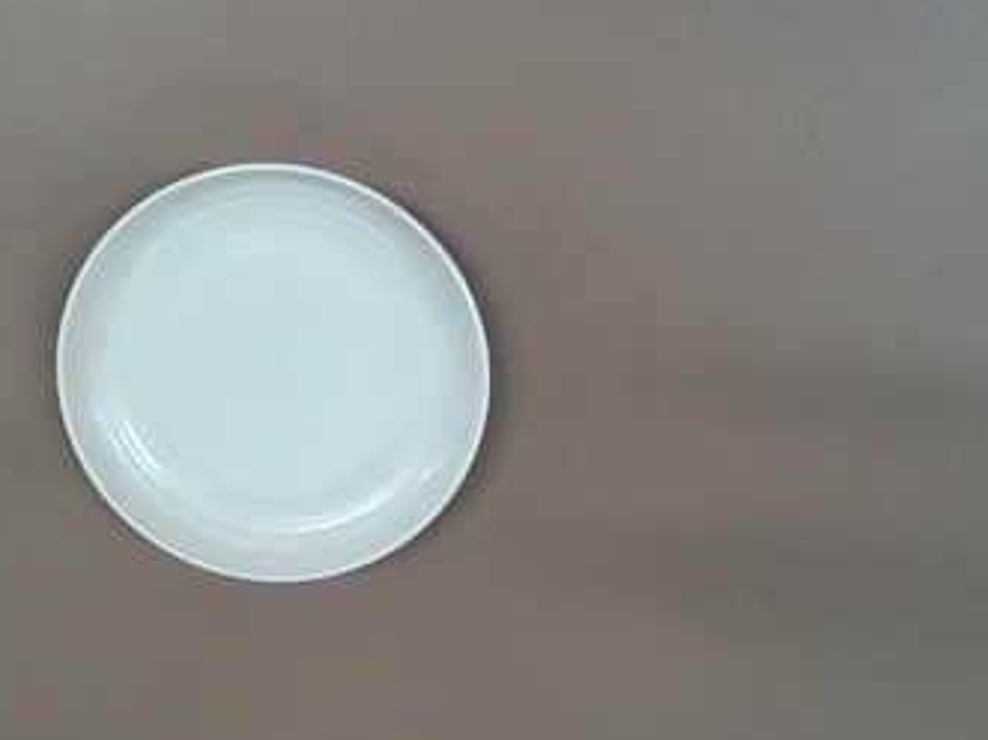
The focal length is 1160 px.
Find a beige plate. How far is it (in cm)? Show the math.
Pixel: (273, 374)
Edge pixels: (58, 372), (491, 372)
Apparent size = 491 − 58 = 433 px
Actual size ≈ 20.1 cm
Distance = focal length × actual size / apparent size = 1160 × 20.1 / 433 = 53.8 cm
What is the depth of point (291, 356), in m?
0.546
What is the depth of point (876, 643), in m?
0.575
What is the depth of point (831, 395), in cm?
54.5
